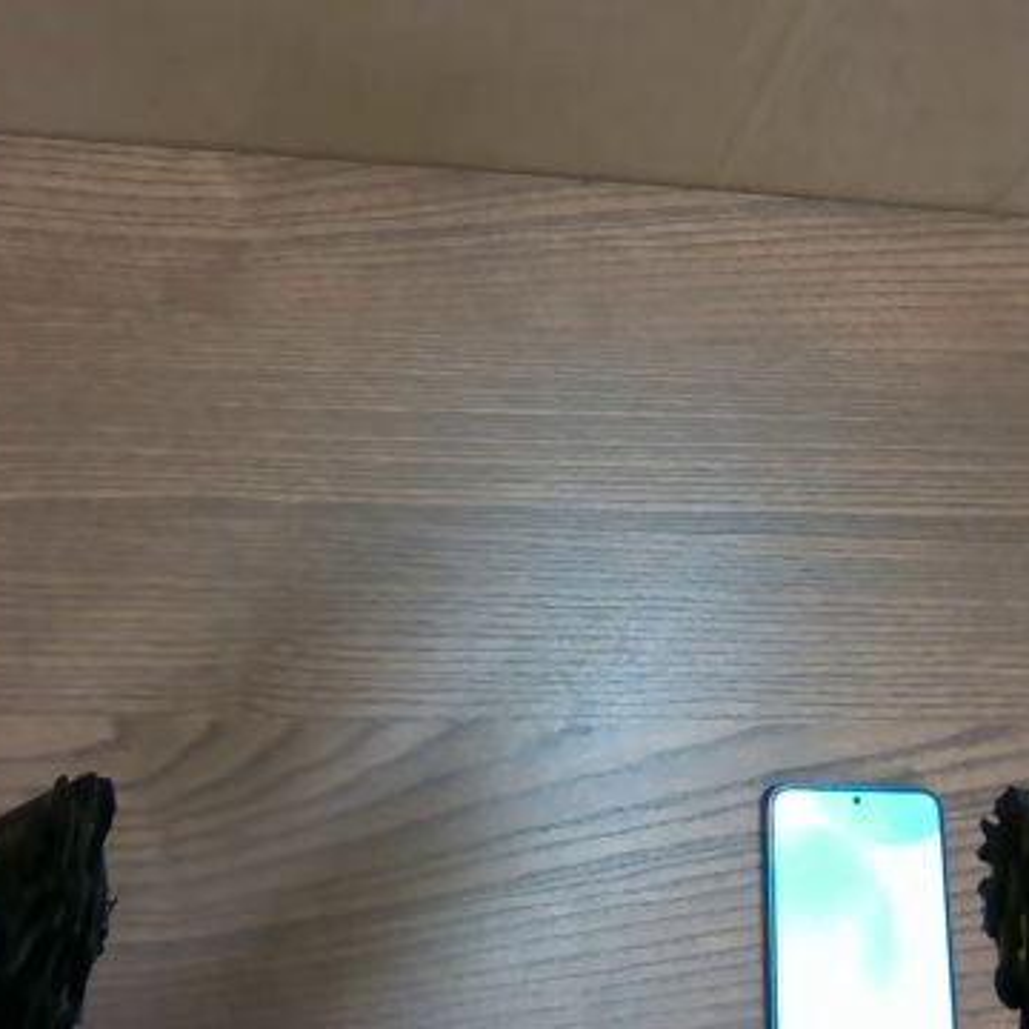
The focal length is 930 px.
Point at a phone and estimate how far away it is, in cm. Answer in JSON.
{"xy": [856, 847], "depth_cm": 37.8}
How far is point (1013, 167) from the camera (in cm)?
44.1
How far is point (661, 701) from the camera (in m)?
0.390
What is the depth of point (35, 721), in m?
0.357
